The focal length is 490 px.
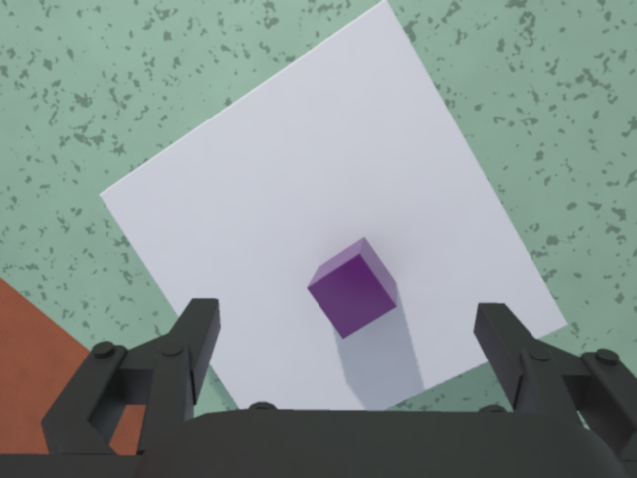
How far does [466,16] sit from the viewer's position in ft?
0.837

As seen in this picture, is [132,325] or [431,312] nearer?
[431,312]

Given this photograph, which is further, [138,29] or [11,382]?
[11,382]

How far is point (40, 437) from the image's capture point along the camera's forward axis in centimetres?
115.2

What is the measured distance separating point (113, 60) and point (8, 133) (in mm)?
86

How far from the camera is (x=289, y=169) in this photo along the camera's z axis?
0.201m

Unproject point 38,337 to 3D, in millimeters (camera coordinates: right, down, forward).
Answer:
(-623, 218, 1095)

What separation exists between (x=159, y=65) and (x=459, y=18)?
0.168 meters

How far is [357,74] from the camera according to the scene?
18.9 centimetres

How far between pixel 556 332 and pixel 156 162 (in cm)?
23.4

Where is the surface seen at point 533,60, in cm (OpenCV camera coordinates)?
(11.1, -9.2, 25.5)

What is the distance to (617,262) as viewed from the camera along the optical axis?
0.269 meters

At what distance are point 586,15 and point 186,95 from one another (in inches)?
8.52

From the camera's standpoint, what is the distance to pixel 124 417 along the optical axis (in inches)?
43.50

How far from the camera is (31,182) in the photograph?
312mm

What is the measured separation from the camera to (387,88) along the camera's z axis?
18.8 cm

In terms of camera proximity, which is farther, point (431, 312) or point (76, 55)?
point (76, 55)
